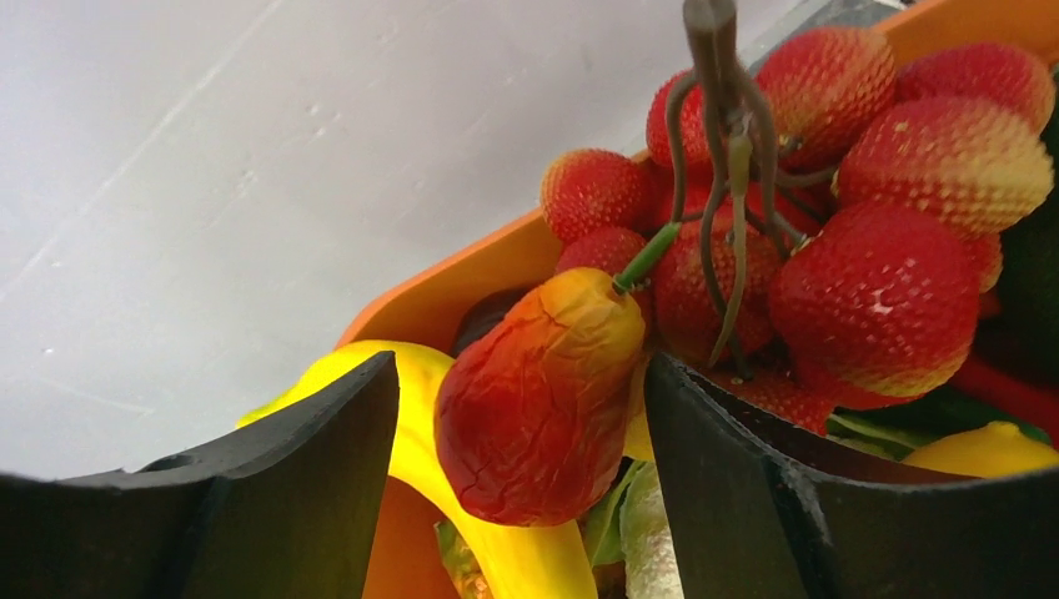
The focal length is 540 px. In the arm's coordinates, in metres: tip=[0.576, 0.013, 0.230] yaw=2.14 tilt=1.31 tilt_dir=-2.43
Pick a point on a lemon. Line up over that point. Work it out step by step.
Lemon: at (990, 452)
Where the gripper would land: (521, 361)
Offset right in the picture ≈ 0.106 m
Offset up in the picture ≈ -0.027 m
Picture right, in the arm's axes = (cos(yaw), sin(yaw)) = (cos(2.14), sin(2.14)) = (-0.539, 0.842)
Picture up, in the arm's axes = (-sin(yaw), cos(yaw)) = (-0.842, -0.539)
Move = offset right × picture right + offset up × picture up = 0.106 × (-0.539, 0.842) + (-0.027) × (-0.842, -0.539) = (-0.034, 0.104) m
Target = tip + move = (0.576, 0.013) + (-0.034, 0.104) = (0.542, 0.117) m
Length of the move = √((-0.034)² + 0.104²) = 0.109 m
Lined up before the move (within 0.02 m)? 0.109 ≥ 0.02, so no
